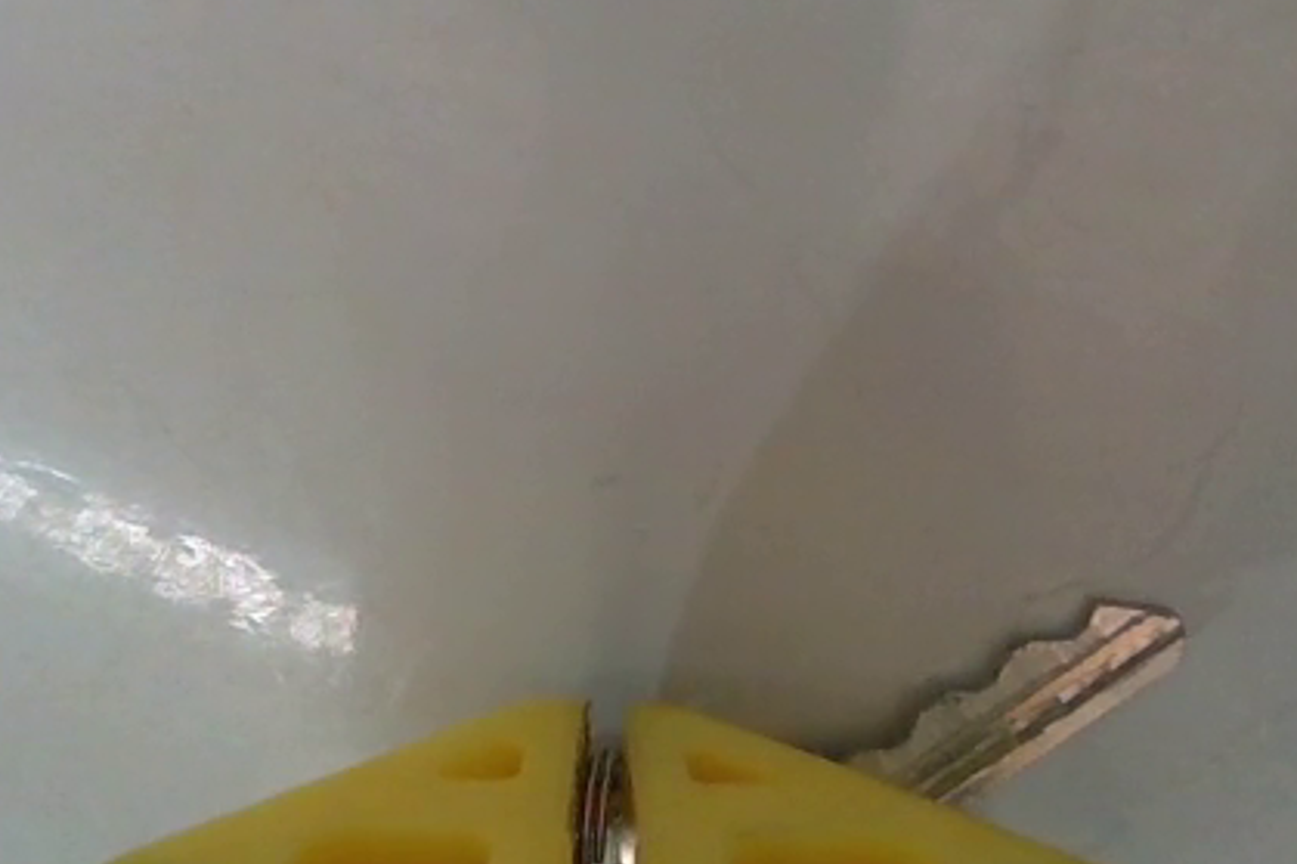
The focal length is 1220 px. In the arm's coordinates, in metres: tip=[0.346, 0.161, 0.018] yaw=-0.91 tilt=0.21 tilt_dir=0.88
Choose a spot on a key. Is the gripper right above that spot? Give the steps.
Key: pixel (1032, 701)
Where the gripper would land: (610, 731)
Error right in the image ≈ 0.033 m
Error up in the image ≈ 0.005 m
Image right, in the arm's axes = (cos(yaw), sin(yaw)) = (cos(-0.91), sin(-0.91)) = (0.614, -0.790)
Image up, in the arm's axes = (-sin(yaw), cos(yaw)) = (0.790, 0.614)
Move = error right × image right + error up × image up = 0.033 × (0.614, -0.790) + 0.005 × (0.790, 0.614) = (0.024, -0.023) m
Goal = tip + move = (0.346, 0.161) + (0.024, -0.023) = (0.370, 0.138) m
Distance to move = √(0.024² + (-0.023)²) = 0.033 m
Lined up (within 0.02 m)? 0.033 ≥ 0.02, so no
